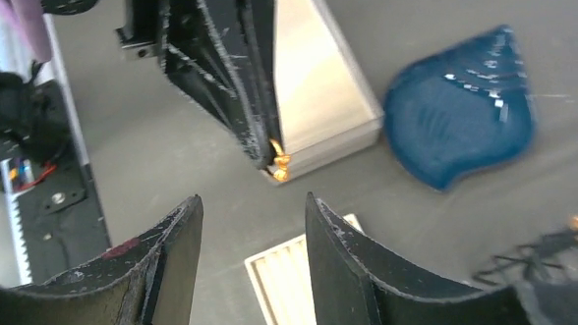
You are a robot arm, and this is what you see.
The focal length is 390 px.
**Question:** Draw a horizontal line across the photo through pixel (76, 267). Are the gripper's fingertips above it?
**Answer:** yes

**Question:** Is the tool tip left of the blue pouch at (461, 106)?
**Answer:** yes

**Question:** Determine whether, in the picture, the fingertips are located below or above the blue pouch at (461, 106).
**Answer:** below

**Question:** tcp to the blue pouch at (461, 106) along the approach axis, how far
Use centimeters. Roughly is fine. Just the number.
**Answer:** 25

